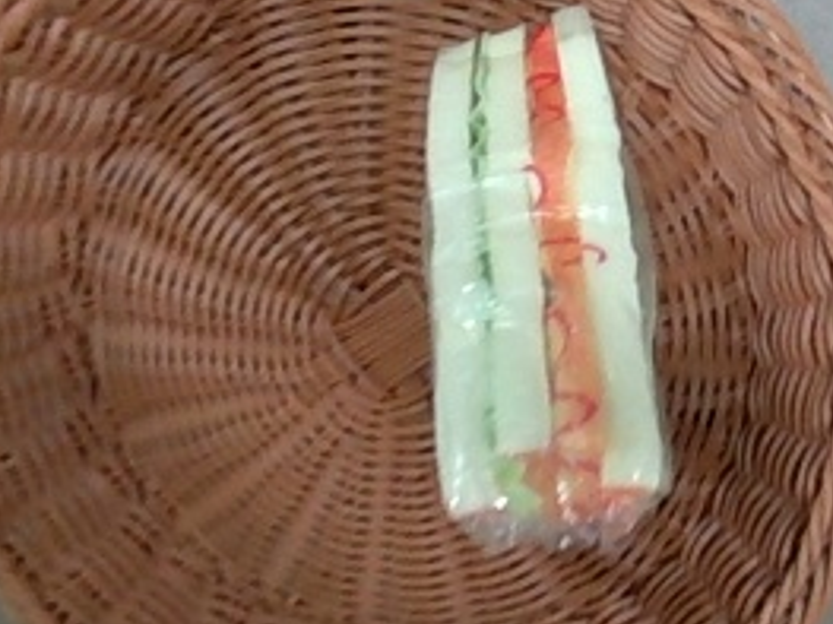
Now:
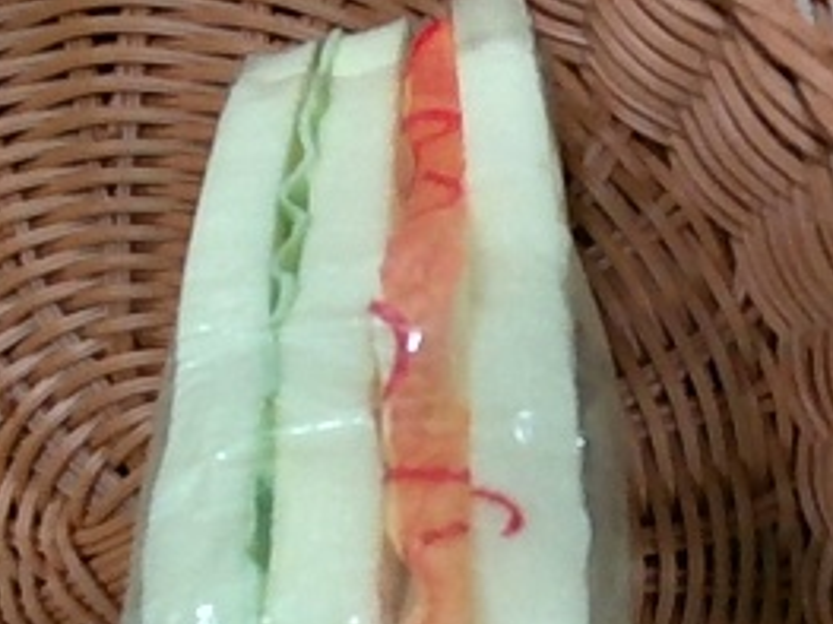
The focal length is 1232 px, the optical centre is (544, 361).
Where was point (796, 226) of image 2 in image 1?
[736, 128]
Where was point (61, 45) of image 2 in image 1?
[324, 45]
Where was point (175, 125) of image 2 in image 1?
[392, 87]
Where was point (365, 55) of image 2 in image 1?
[505, 45]
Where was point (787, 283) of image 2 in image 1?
[734, 160]
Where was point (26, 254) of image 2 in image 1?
[307, 164]
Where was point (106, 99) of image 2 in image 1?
[352, 74]
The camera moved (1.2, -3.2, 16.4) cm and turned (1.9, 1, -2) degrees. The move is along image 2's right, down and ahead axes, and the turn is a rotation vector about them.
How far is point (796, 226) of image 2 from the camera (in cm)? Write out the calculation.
Match in image 1: (736, 128)
Lens distortion: small
Corrected for the turn = (736, 128) rotated by (-1.9, -1, 2) degrees = (720, 177)
Disparity in x = 720 - 796 = -76 px
Pixels from centre = 720 - 544 = 176 px
Depth = (focal length * move right - pixels from centre * move ahead) / disparity = (1232 * 1.2 - 176 * 16.4) / (-76) = (1478.4 - 2886.4) / (-76) = -1408 / (-76) = 18.5 cm
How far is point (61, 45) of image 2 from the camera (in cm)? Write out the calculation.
Match in image 1: (324, 45)
Lens distortion: small
Corrected for the turn = (324, 45) rotated by (-1.9, -1, 2) degrees = (314, 79)
Disparity in x = 314 - 61 = 253 px
Pixels from centre = 314 - 544 = -230 px
Depth = (focal length * move right - pixels from centre * move ahead) / disparity = (1232 * 1.2 - (-230) * 16.4) / 253 = (1478.4 - (-3772)) / 253 = 5250.4 / 253 = 20.8 cm
